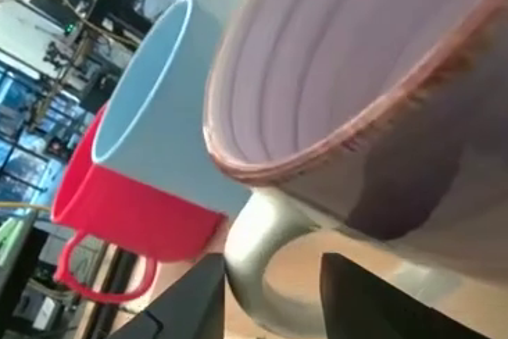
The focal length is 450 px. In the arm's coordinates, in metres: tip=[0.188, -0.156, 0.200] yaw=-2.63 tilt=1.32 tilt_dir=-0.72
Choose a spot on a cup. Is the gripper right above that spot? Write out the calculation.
Cup: at (149, 146)
Going straight down, the gripper lands at: (280, 269)
Offset right in the picture ≈ -0.041 m
Offset up in the picture ≈ 0.069 m
Picture right, in the arm's axes = (cos(yaw), sin(yaw)) = (cos(-2.63), sin(-2.63)) = (-0.872, -0.490)
Picture up, in the arm's axes = (-sin(yaw), cos(yaw)) = (0.490, -0.872)
Move = offset right × picture right + offset up × picture up = -0.041 × (-0.872, -0.490) + 0.069 × (0.490, -0.872) = (0.070, -0.040) m
New position = tip + move = (0.188, -0.156) + (0.070, -0.040) = (0.258, -0.196) m
Distance to move = √(0.070² + (-0.040)²) = 0.081 m
Lined up (within 0.02 m)? 0.081 ≥ 0.02, so no
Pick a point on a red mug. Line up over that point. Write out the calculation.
Red mug: at (108, 206)
Going straight down, the gripper lands at: (280, 269)
Offset right in the picture ≈ -0.131 m
Offset up in the picture ≈ 0.116 m
Picture right, in the arm's axes = (cos(yaw), sin(yaw)) = (cos(-2.63), sin(-2.63)) = (-0.872, -0.490)
Picture up, in the arm's axes = (-sin(yaw), cos(yaw)) = (0.490, -0.872)
Move = offset right × picture right + offset up × picture up = -0.131 × (-0.872, -0.490) + 0.116 × (0.490, -0.872) = (0.171, -0.037) m
New position = tip + move = (0.188, -0.156) + (0.171, -0.037) = (0.359, -0.193) m
Distance to move = √(0.171² + (-0.037)²) = 0.175 m
Lined up before moving (within 0.02 m)? 0.175 ≥ 0.02, so no
